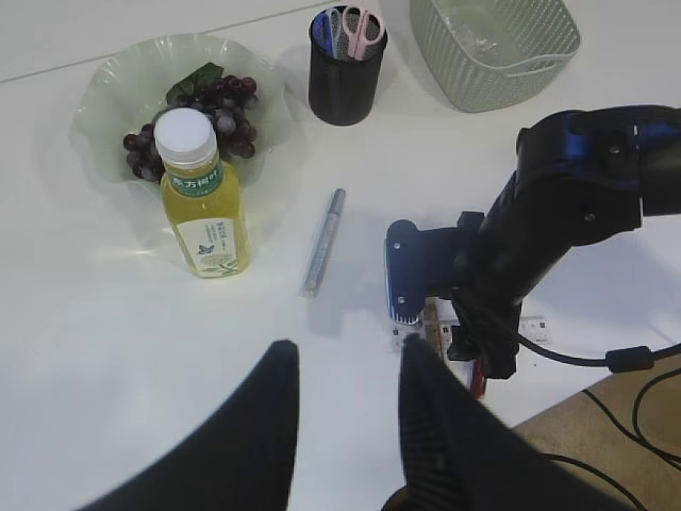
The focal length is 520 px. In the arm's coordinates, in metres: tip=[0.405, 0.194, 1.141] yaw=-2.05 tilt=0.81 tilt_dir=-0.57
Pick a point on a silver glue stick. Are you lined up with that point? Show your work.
Silver glue stick: at (321, 241)
Going straight down, the gripper lands at: (303, 458)
Error right in the image ≈ 0.010 m
Error up in the image ≈ 0.208 m
Image right, in the arm's axes = (cos(yaw), sin(yaw)) = (cos(-2.05), sin(-2.05)) = (-0.461, -0.887)
Image up, in the arm's axes = (-sin(yaw), cos(yaw)) = (0.887, -0.461)
Move = error right · image right + error up · image up = 0.010 · (-0.461, -0.887) + 0.208 · (0.887, -0.461) = (0.180, -0.105) m
Target = tip + move = (0.405, 0.194) + (0.180, -0.105) = (0.585, 0.089) m
Length of the move = √(0.180² + (-0.105)²) = 0.208 m
Lined up (within 0.02 m)? 0.208 ≥ 0.02, so no
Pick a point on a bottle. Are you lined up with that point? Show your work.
Bottle: at (203, 203)
Going straight down, the gripper lands at: (303, 458)
Error right in the image ≈ -0.089 m
Error up in the image ≈ 0.174 m
Image right, in the arm's axes = (cos(yaw), sin(yaw)) = (cos(-2.05), sin(-2.05)) = (-0.461, -0.887)
Image up, in the arm's axes = (-sin(yaw), cos(yaw)) = (0.887, -0.461)
Move = error right · image right + error up · image up = -0.089 · (-0.461, -0.887) + 0.174 · (0.887, -0.461) = (0.195, -0.001) m
Target = tip + move = (0.405, 0.194) + (0.195, -0.001) = (0.600, 0.193) m
Length of the move = √(0.195² + (-0.001)²) = 0.195 m
Lined up (within 0.02 m)? 0.195 ≥ 0.02, so no
